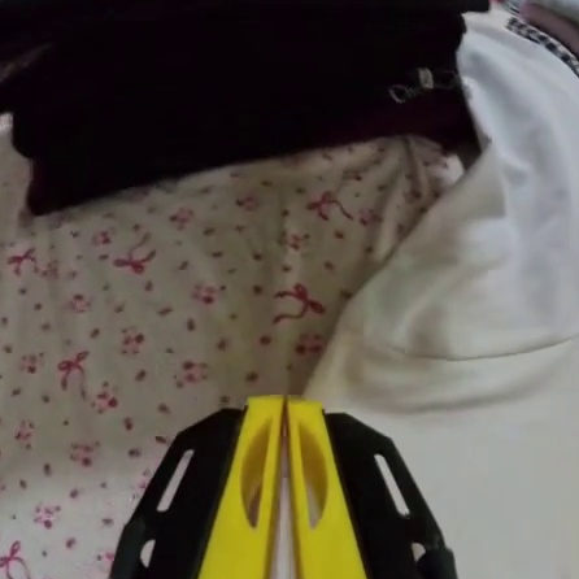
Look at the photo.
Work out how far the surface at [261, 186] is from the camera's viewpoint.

29.2 centimetres

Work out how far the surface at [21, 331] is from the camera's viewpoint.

23.0 centimetres

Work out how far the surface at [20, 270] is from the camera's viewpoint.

26.0 centimetres

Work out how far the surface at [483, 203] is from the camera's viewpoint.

27.5 centimetres

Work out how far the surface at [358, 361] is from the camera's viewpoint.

21.6 centimetres

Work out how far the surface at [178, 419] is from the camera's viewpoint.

19.7 centimetres

